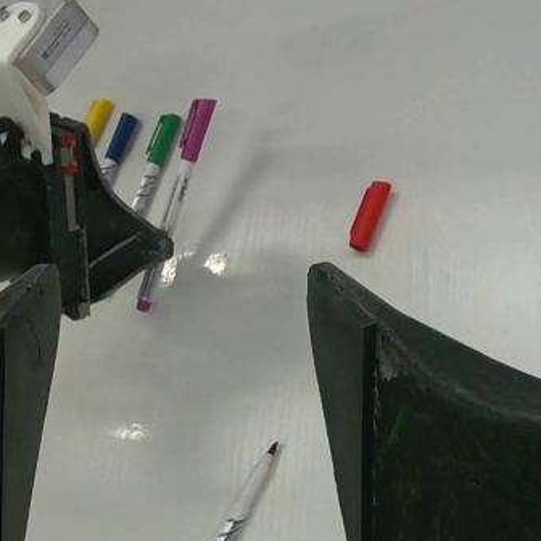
Prompt: If this image were rotated 180 degrees, which side of the yellow-ended pen at x=100, y=111 would the gripper be on, left or right?
Response: Left.

Prompt: Drawing a vertical divider line midway between the yellow-ended pen at x=100, y=111 and the purple-capped pen at x=197, y=124, which side of it is the purple-capped pen at x=197, y=124 on, left or right?
Response: Right.

